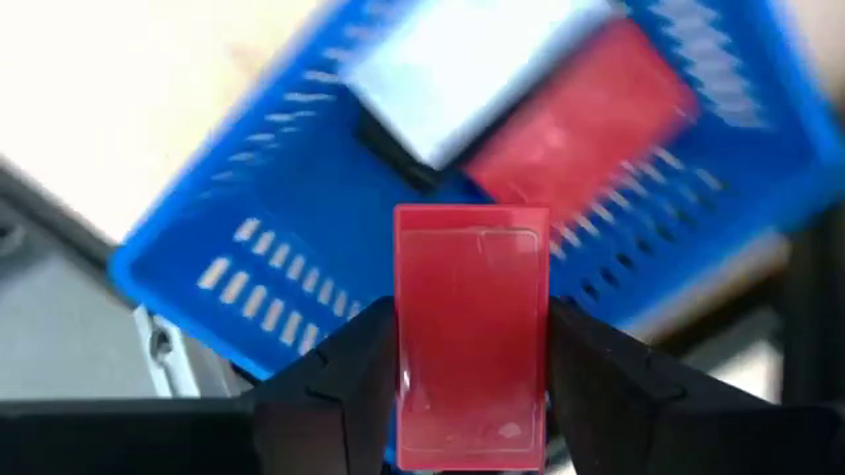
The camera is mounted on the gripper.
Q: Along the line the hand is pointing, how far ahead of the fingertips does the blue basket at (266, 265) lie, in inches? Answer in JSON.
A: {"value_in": 1.6}
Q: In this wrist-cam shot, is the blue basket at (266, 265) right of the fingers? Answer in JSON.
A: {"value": false}
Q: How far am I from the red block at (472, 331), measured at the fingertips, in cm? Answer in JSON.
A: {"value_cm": 1.1}
